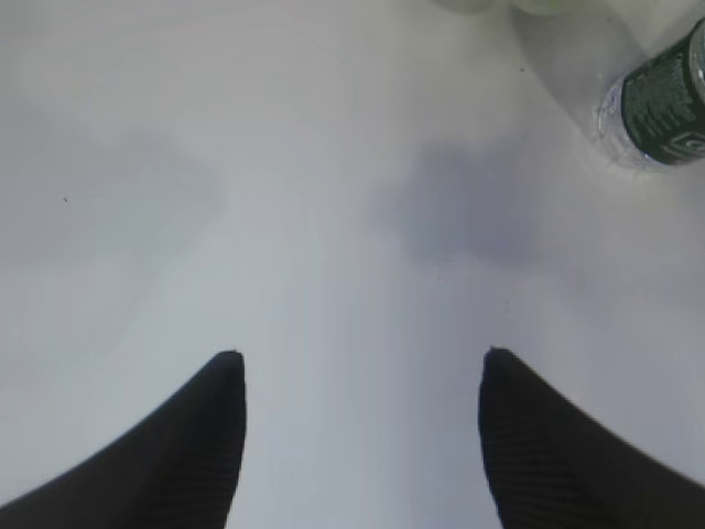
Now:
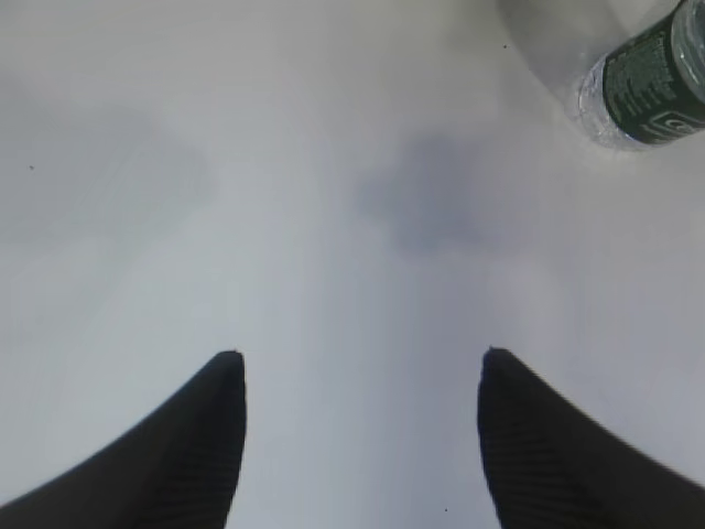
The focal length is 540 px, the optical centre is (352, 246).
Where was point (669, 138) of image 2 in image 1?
[689, 159]
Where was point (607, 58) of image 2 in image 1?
[625, 80]
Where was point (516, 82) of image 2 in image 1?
[533, 104]
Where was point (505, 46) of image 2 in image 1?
[521, 69]
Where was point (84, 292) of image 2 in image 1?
[107, 314]
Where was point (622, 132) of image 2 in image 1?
[642, 153]
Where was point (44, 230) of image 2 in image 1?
[70, 254]
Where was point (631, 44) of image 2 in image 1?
[649, 66]
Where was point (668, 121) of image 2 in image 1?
[688, 142]
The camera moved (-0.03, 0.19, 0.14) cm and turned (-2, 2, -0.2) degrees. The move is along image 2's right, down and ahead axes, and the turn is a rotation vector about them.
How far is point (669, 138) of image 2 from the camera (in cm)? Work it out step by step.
Same point in image 1: (689, 159)
Lens distortion: small
Without the rotation = (689, 159) rotated by (2, -2, 0.2) degrees = (666, 143)
Shift in y = 143 - 138 = 5 px, too small to triangulate
Depth ≈ 25.5 cm
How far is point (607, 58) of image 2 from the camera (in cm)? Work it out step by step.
Same point in image 1: (625, 80)
Lens distortion: small
Without the rotation = (625, 80) rotated by (2, -2, 0.2) degrees = (605, 63)
Shift in y = 63 - 58 = 5 px, too small to triangulate
Depth ≈ 26.9 cm
